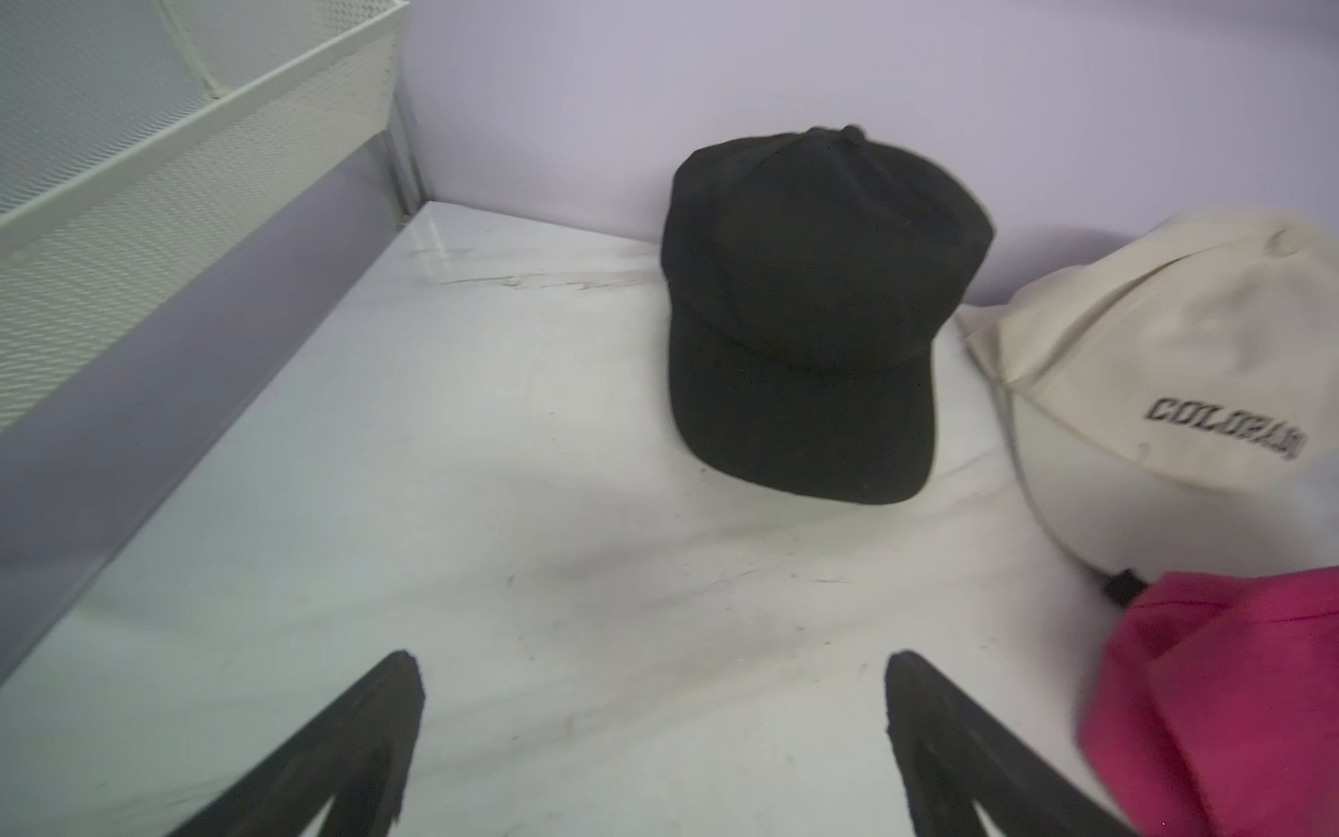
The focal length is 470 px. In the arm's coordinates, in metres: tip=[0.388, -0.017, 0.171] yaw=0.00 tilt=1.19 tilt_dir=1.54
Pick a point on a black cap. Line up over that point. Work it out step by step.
Black cap: pixel (819, 311)
Spot straight below the gripper: (634, 772)
Offset right in the picture: about 0.098 m
Offset up in the picture: about 0.197 m
Picture right, in the arm's axes = (cos(yaw), sin(yaw)) = (cos(0.00), sin(0.00)) = (1.000, 0.000)
Picture up, in the arm's axes = (-sin(yaw), cos(yaw)) = (0.000, 1.000)
Move = offset right * picture right + offset up * picture up = 0.098 * (1.000, 0.000) + 0.197 * (0.000, 1.000) = (0.098, 0.197) m
Goal = tip + move = (0.388, -0.017) + (0.098, 0.197) = (0.486, 0.180) m
Length of the move = sqrt(0.098^2 + 0.197^2) = 0.220 m
Lined up already (within 0.02 m)? 0.220 >= 0.02, so no
